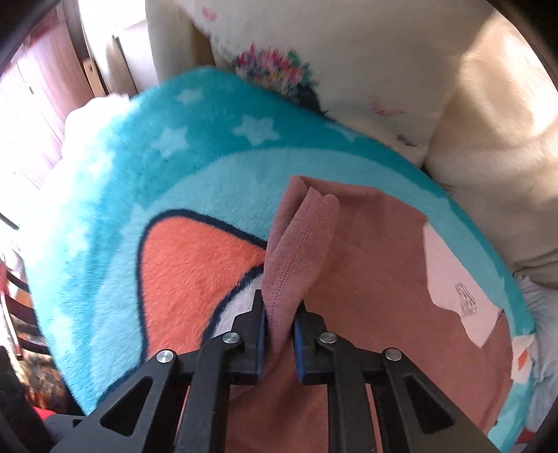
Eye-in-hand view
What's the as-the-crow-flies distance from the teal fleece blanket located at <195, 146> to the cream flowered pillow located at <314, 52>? Looks like 18.6 centimetres.
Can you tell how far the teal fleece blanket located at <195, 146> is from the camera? Close to 23.0 centimetres.
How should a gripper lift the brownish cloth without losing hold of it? Pinch a raised fold firmly, then lift slowly.
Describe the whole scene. A dark gripper is closing on a fold of brownish-mauve cloth. The cloth lies on a teal blanket with stars and an orange patch outlined in dark blue. Pale fabric with floral patterns is bunched up behind it.
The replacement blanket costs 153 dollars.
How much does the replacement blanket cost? The replacement blanket costs 153 dollars.
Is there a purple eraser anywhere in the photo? No, there is no purple eraser in view.
